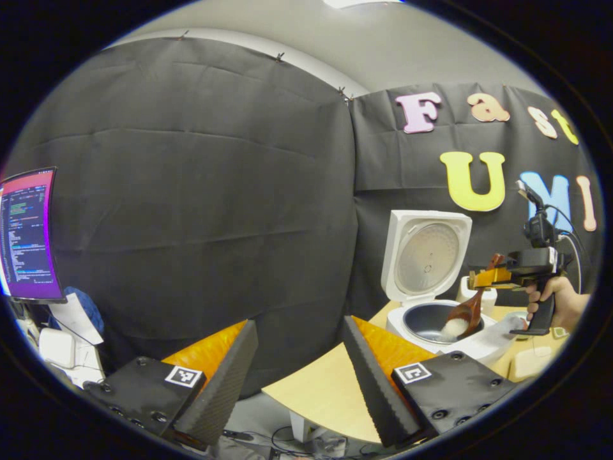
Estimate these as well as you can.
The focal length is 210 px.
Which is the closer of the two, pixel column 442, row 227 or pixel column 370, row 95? pixel column 442, row 227
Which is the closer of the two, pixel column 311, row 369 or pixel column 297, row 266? pixel column 311, row 369
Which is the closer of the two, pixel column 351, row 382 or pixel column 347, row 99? pixel column 351, row 382
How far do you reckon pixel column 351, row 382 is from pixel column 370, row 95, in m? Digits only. 1.720
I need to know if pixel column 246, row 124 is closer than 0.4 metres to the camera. No
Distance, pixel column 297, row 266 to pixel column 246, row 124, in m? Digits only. 0.726
